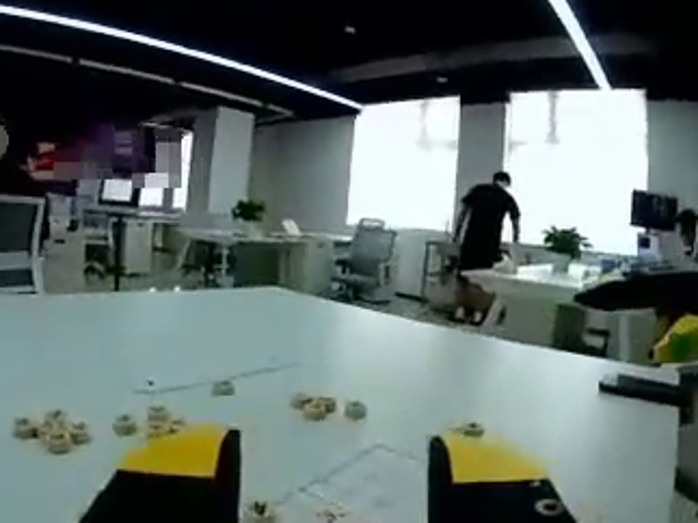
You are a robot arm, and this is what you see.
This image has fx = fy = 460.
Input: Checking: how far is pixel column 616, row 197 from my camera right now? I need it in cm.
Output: about 408.1 cm
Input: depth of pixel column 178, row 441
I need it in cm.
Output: about 9.7 cm
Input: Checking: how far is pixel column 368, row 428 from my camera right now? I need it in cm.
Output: about 51.3 cm
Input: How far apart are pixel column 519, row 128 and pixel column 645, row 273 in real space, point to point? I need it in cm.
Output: about 495.3 cm
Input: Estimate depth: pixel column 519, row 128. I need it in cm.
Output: about 473.8 cm
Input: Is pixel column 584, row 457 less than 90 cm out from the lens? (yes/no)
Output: yes
